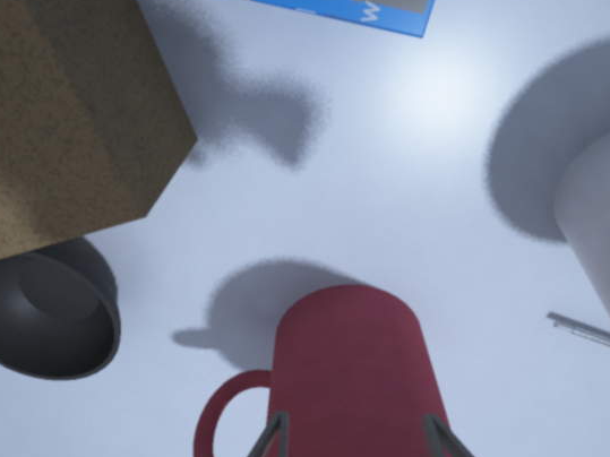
Compute the depth of the spot at (182, 382) in camera coordinates. Answer in cm. -> 29.3 cm
The mug located at (343, 411) is how far from the bowl located at (37, 313) (cm)? -> 19.1 cm
Quick one: depth of the screwdriver located at (591, 336) (cm)? -> 25.5 cm
Estimate how far from the lens the bowl located at (37, 313) is. Answer in cm. -> 25.9 cm
distance camera the mug located at (343, 411)
Answer in cm. -> 17.9 cm
Work out how far the spot at (446, 238) is from the screwdriver located at (591, 336). Answer in cm. -> 10.4 cm
Please compute the straight-line distance between the spot at (32, 128) and the spot at (446, 260). Answer in cm. -> 19.6 cm
Looking at this photo, what's the depth of the spot at (384, 250) (cm)? -> 24.0 cm
